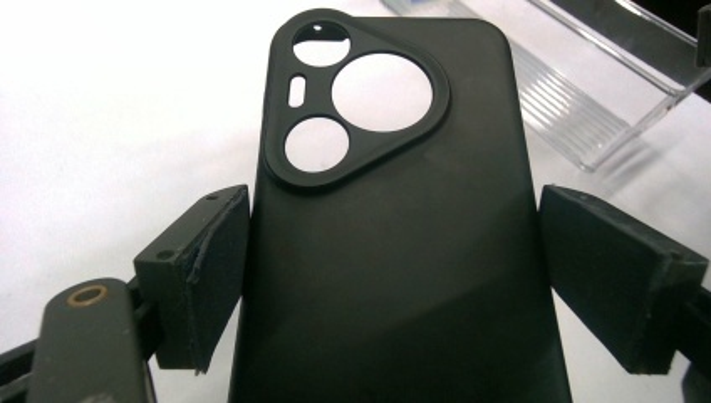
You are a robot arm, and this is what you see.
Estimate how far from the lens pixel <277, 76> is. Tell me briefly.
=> Somewhere near 0.101 m.
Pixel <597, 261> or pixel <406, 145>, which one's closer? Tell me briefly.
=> Pixel <597, 261> sits closer.
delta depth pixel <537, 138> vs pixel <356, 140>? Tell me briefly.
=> My estimate is 0.182 m.
